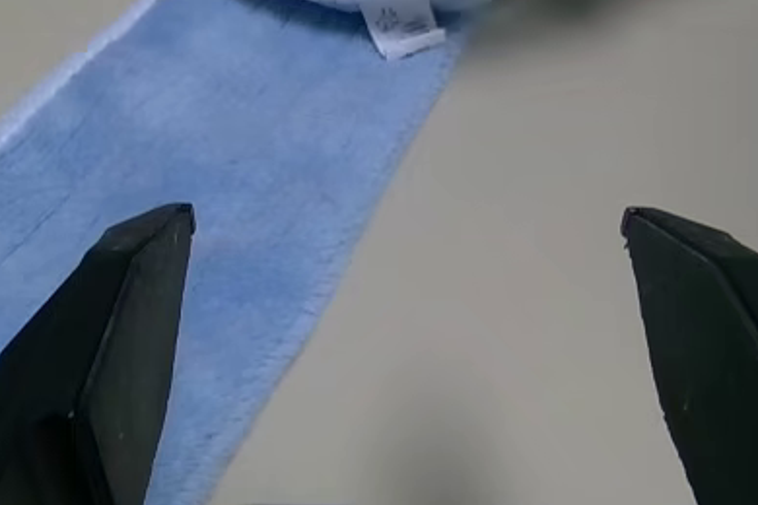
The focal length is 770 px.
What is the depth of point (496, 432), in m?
0.183
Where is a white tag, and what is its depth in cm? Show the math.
Position in the image: (403, 28)
Edges: (371, 35), (430, 11)
Apparent size = √((430 - 371)² + (35 - 11)²) = 64 px
True size ≈ 2.2 cm
Distance from the camera = focal length · true size / apparent size = 770 · 2.2 / 64 = 26.5 cm
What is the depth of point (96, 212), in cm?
20.5
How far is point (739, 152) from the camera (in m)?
0.260
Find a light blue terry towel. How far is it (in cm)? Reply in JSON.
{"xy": [234, 98], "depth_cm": 24.2}
